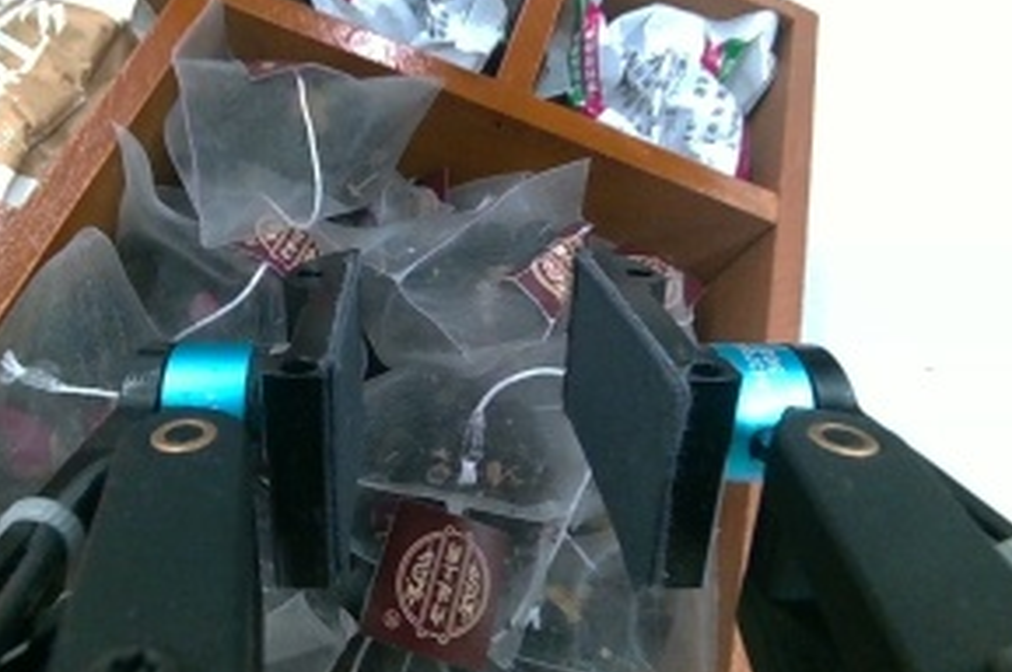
Side to side, the width of the red tag at (439,586) is about 1.9 centimeters.
From the viewpoint of this photo, the red tag at (439,586) is 11.1 centimeters away.
